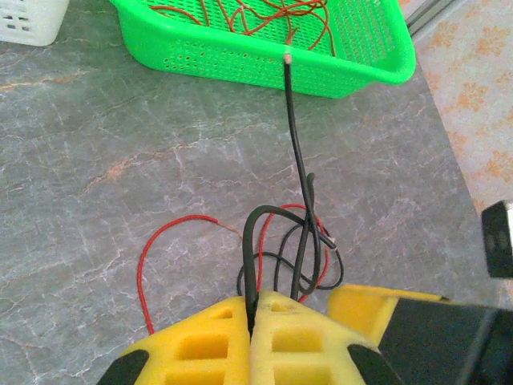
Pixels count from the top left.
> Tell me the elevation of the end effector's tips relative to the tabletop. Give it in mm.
The drop is 199 millimetres.
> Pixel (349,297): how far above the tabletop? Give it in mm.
Its height is 163 millimetres.
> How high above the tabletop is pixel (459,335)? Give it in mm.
It's 203 millimetres up.
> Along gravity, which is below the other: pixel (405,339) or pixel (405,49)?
It's pixel (405,49).
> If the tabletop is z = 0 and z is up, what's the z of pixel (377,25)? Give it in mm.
It's 73 millimetres up.
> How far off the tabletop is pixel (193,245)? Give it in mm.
It's 0 millimetres up.
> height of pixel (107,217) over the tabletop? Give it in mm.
It's 0 millimetres up.
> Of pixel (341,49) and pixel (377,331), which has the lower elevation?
It's pixel (341,49).
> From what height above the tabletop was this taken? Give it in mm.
It's 288 millimetres up.
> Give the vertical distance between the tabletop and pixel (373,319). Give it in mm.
It's 178 millimetres up.
